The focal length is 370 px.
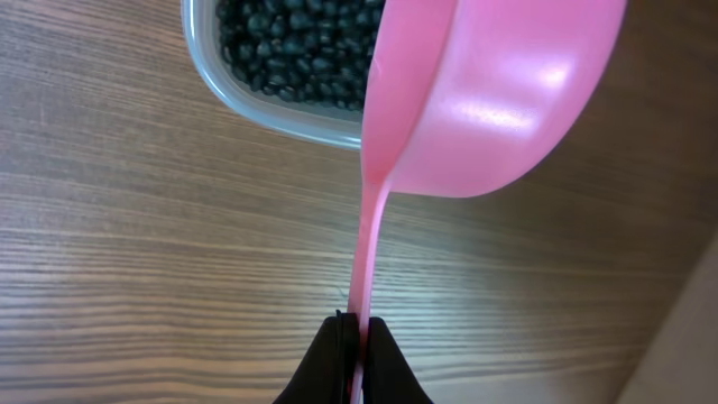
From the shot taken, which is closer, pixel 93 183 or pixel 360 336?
pixel 360 336

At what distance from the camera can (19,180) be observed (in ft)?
0.691

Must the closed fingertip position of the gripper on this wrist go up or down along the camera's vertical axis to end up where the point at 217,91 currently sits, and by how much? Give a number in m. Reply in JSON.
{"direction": "up", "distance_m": 0.082}

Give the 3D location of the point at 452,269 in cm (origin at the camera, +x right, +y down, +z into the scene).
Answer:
(8.8, 6.2, 32.7)

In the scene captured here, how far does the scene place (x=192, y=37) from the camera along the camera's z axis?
0.147 m

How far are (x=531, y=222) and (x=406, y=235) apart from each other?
12.5 cm

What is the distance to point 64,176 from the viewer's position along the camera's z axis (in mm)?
216

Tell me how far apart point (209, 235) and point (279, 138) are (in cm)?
8.4

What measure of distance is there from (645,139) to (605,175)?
50 millimetres

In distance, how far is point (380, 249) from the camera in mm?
298

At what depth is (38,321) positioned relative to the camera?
0.795 ft

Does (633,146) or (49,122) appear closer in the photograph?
(49,122)

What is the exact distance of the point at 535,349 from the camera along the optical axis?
40.3cm

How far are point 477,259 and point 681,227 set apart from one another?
0.853ft

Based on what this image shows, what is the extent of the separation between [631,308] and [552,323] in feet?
0.378

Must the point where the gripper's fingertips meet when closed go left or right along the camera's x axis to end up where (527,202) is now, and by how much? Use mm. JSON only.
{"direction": "right", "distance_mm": 155}

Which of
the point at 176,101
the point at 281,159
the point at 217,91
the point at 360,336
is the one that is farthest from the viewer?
the point at 281,159

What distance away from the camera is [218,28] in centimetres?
16.2

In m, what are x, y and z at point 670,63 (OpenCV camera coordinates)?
(0.274, -0.120, 0.313)

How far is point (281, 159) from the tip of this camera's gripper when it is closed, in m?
0.175

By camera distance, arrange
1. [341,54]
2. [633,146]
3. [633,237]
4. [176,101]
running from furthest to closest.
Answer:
[633,237]
[633,146]
[176,101]
[341,54]

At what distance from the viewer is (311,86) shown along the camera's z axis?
19.1 cm

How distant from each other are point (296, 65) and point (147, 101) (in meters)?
0.099

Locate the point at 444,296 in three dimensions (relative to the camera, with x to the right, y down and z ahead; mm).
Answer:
(83, 88, 336)

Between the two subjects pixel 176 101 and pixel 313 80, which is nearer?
pixel 313 80

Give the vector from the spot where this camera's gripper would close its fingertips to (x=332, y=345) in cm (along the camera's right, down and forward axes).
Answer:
(-0.4, -0.6, -2.1)

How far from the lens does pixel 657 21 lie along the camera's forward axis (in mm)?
294
